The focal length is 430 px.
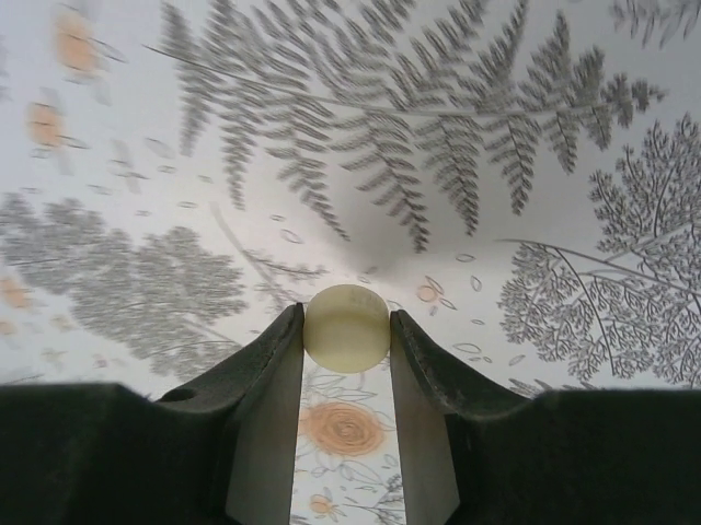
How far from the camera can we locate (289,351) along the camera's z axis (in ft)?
0.350

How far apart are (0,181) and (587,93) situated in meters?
0.228

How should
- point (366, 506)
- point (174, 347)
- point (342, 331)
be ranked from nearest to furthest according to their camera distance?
point (342, 331)
point (174, 347)
point (366, 506)

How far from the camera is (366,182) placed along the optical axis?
6.14 inches

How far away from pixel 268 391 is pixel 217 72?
0.114 meters

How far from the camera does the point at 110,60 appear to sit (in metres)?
0.150

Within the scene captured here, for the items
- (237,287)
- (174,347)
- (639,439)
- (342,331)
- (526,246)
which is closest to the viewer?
(639,439)

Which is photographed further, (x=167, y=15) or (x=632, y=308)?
(x=632, y=308)

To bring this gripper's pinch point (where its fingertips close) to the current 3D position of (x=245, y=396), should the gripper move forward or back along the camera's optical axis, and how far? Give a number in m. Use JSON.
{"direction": "back", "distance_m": 0.077}

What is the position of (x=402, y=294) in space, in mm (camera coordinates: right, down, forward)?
(20, 14, 176)

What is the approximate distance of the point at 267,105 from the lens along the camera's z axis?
14.9 centimetres

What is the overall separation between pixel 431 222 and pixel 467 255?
0.063ft

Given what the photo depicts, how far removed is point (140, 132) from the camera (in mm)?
161

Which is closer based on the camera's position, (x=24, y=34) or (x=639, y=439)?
(x=639, y=439)

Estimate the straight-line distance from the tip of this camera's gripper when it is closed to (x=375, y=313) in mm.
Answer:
15

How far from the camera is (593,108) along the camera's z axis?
0.133m

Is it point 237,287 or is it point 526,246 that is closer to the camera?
point 526,246

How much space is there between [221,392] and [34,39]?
15.4 cm

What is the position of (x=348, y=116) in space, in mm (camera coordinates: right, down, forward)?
(-1, -49, 146)

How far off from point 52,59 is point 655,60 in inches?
7.81

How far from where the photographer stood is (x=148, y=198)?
0.570ft

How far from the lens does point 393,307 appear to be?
0.179 m

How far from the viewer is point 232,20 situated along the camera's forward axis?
137 millimetres

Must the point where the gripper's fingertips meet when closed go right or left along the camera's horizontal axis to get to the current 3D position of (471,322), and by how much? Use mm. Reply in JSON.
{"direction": "right", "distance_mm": 50}

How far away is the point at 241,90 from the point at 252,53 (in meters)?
0.013

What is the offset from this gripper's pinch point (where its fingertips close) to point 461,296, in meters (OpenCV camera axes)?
(0.045, -0.005, 0.022)

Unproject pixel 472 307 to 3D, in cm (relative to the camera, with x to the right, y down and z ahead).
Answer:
(4.8, 1.9, 17.3)
